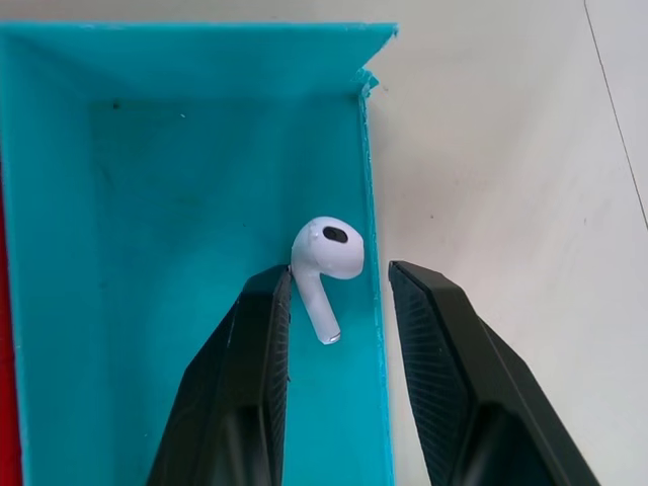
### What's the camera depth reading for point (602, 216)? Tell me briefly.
The photo places point (602, 216) at a depth of 162 millimeters.

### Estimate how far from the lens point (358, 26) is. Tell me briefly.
Point (358, 26) lies at roughly 103 millimeters from the camera.

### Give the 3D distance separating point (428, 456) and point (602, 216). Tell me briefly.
The estimated distance from point (602, 216) to point (428, 456) is 140 millimeters.

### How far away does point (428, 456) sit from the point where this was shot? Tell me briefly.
Point (428, 456) has a depth from the camera of 74 millimeters.

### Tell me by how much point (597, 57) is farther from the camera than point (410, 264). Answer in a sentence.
The depth gap between point (410, 264) and the farther point (597, 57) is 65 millimeters.

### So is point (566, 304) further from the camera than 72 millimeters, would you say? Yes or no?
Yes.

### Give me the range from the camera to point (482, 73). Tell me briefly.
In camera coordinates, point (482, 73) has a depth of 154 millimeters.

